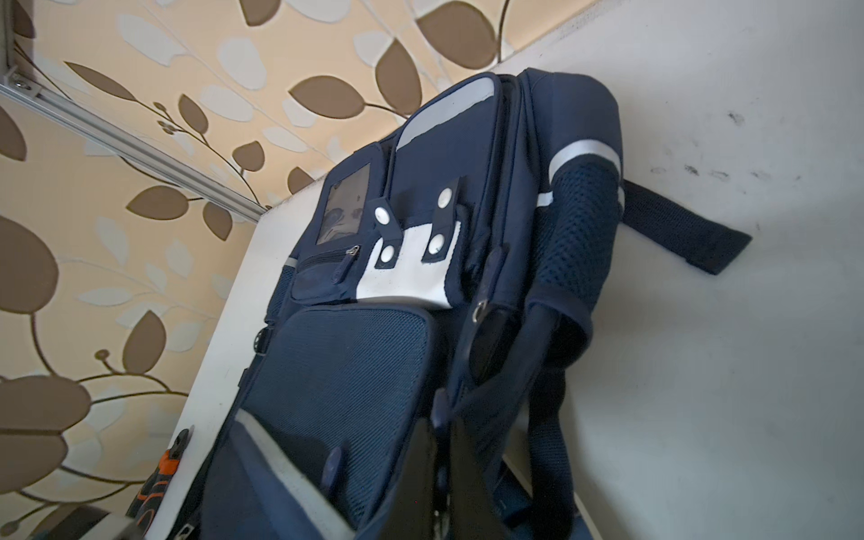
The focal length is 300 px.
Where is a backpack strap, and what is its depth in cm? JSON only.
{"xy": [709, 244], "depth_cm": 16.7}
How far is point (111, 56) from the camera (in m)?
0.46
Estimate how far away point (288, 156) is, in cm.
58.8
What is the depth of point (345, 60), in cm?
41.0
